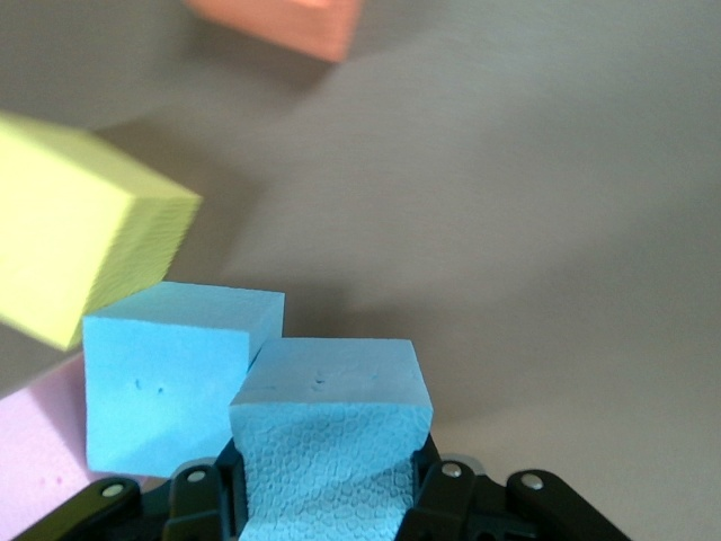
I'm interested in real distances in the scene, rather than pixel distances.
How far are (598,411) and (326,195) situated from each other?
0.169m

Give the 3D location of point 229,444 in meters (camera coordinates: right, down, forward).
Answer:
(-0.040, 0.052, 0.130)

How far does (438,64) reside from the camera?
187 mm

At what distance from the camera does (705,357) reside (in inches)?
8.12

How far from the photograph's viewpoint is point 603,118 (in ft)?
0.617

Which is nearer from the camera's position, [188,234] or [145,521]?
[145,521]

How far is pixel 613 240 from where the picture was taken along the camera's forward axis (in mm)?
197

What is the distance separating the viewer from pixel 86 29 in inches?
7.37

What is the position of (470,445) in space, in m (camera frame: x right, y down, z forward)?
(0.054, 0.087, 0.218)

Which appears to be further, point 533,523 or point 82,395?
point 82,395

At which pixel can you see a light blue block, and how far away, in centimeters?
[334, 417], 12.1 centimeters

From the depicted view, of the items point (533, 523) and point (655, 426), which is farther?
point (655, 426)

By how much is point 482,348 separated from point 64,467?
17.5 cm

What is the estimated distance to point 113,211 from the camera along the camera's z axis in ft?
0.466

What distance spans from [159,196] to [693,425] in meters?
0.265

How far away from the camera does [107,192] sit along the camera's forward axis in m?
0.141

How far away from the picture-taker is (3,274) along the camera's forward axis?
0.480 feet

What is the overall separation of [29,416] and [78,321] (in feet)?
0.117
